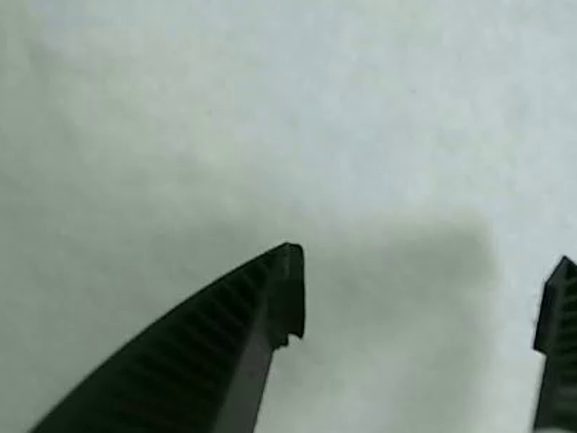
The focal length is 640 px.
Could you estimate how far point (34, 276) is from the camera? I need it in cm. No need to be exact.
14 cm
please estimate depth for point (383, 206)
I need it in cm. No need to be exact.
14 cm
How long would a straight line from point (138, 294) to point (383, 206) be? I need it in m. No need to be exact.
0.06 m
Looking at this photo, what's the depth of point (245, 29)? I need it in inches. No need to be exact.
5 in
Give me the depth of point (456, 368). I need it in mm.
136 mm
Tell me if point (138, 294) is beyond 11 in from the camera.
no
